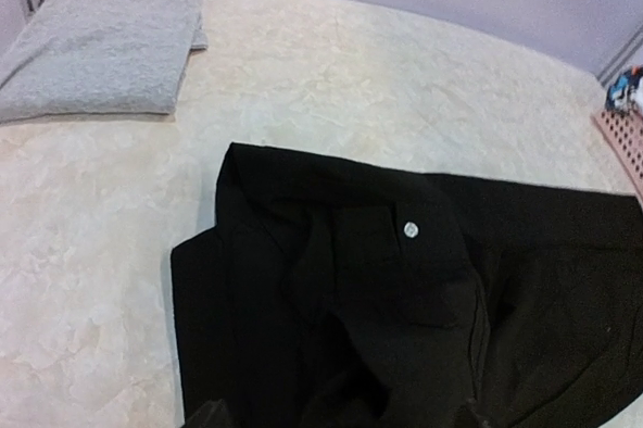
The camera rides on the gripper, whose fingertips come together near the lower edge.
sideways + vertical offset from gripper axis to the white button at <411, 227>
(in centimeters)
5.2cm right, 2.7cm down
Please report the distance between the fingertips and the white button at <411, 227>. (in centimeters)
Approx. 20.2cm
